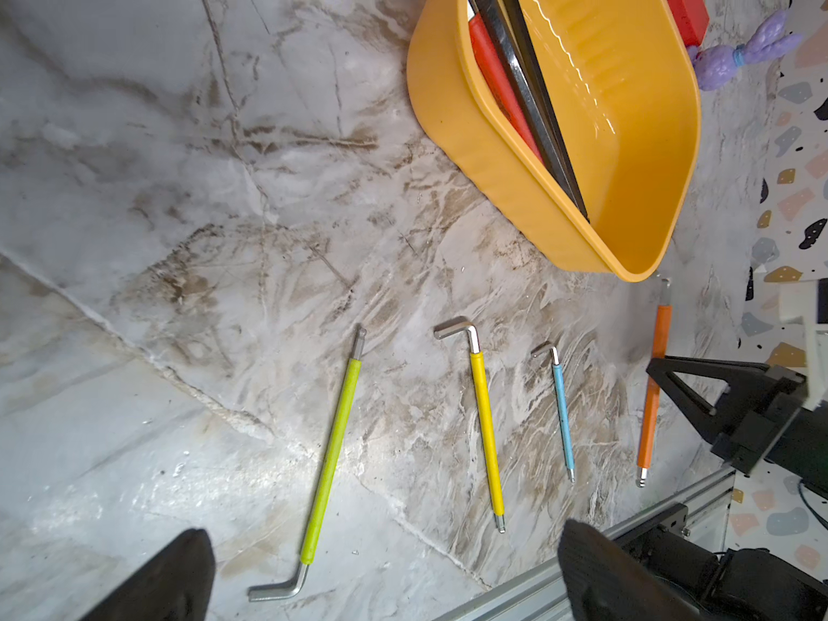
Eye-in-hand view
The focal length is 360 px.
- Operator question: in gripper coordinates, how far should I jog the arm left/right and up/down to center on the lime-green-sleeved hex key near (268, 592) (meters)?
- In the gripper's own frame, pointing the fingers straight at the lime-green-sleeved hex key near (268, 592) calls for a shift of 0.071 m left and 0.138 m down.
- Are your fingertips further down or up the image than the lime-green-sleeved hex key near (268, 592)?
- The fingertips are further up in the image.
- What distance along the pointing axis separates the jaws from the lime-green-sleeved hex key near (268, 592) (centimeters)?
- It's 6.9 cm.
